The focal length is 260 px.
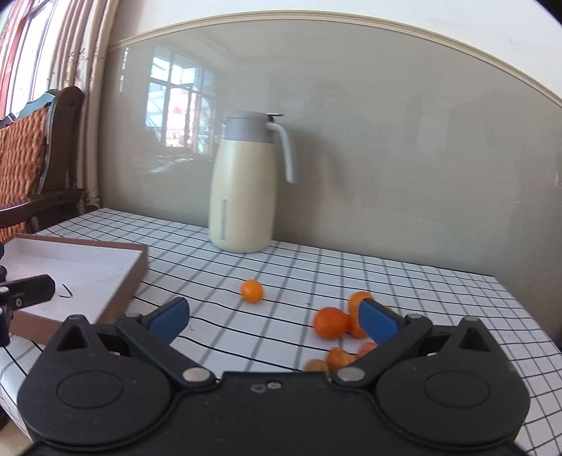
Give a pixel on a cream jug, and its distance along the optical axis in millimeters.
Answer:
(242, 185), 470 millimeters

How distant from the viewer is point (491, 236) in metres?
0.502

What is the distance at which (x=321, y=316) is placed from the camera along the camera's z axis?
0.296 meters

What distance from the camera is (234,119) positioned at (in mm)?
448

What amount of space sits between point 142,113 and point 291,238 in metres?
0.554

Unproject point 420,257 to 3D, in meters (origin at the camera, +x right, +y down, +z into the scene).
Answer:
(0.351, 0.046, 0.564)

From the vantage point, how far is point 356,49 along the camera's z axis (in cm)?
46.2

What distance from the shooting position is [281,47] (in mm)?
498

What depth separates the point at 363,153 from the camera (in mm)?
534

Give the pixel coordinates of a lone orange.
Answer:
[252,291]

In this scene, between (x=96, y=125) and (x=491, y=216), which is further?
(x=96, y=125)

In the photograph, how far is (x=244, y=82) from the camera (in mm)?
544

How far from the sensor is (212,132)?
598mm

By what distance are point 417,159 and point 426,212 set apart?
0.123 m

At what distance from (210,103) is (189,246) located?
0.356 meters

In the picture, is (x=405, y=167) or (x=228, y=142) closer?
(x=228, y=142)

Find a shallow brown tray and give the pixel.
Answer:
(91, 274)

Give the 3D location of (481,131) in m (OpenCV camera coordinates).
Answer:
(0.490, -0.256, 0.441)

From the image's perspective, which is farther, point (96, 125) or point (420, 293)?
point (96, 125)

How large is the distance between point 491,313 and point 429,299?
0.460ft
